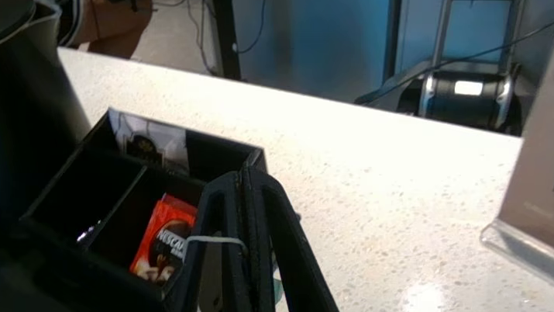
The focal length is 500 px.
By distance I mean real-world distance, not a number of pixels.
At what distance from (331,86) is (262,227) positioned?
1.738m

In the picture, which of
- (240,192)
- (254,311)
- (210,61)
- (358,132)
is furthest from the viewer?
(210,61)

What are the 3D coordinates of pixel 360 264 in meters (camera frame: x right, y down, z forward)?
(0.064, 0.084, 0.394)

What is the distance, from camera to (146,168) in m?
0.364

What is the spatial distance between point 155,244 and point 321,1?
1.401 meters

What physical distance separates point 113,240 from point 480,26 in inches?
44.86

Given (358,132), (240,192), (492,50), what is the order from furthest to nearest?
(492,50)
(358,132)
(240,192)

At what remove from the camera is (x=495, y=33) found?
1.266m

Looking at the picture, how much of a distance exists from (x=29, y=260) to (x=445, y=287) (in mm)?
348

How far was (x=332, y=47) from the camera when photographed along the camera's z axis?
1.714 meters

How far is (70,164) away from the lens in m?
0.399

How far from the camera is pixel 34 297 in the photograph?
0.386m

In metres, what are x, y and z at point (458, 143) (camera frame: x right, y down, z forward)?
(0.164, -0.010, 0.491)

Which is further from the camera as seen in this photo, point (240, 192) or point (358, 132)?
point (358, 132)

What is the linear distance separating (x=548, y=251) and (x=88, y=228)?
0.364 m

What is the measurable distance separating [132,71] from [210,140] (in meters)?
0.339

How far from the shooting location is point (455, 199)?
438 mm

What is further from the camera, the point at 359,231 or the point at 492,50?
the point at 492,50

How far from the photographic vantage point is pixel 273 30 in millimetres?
1771

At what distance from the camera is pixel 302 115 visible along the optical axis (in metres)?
0.544

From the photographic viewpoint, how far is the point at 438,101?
1.169 meters

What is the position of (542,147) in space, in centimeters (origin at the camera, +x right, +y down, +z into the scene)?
(17.1, -0.4, 35.5)

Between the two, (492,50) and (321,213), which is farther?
(492,50)
